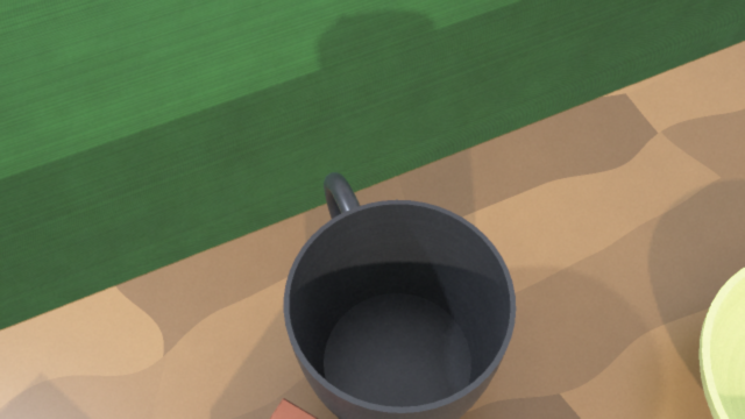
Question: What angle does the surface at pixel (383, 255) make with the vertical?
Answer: About 7 degrees.

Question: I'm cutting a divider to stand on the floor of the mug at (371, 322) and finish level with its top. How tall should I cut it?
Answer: About 0.077 m.

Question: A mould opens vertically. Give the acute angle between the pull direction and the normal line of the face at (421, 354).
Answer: About 0 degrees.

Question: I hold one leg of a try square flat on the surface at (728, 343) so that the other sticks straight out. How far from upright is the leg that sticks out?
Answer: About 39 degrees.

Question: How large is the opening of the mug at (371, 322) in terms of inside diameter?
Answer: About 0.093 m.

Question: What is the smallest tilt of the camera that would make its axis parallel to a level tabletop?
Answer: About 57 degrees.

